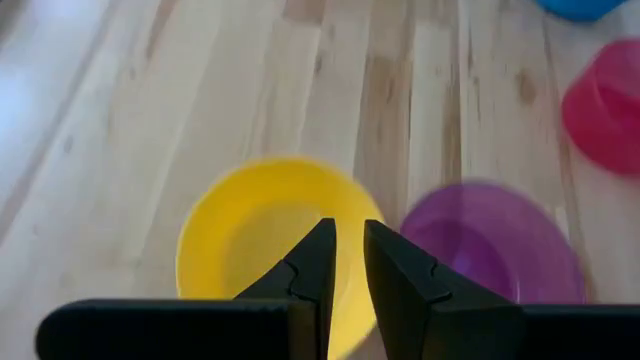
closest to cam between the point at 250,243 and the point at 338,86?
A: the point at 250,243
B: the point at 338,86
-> A
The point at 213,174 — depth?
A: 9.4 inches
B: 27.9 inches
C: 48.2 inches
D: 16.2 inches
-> A
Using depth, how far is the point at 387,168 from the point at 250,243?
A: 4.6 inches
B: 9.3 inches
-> A
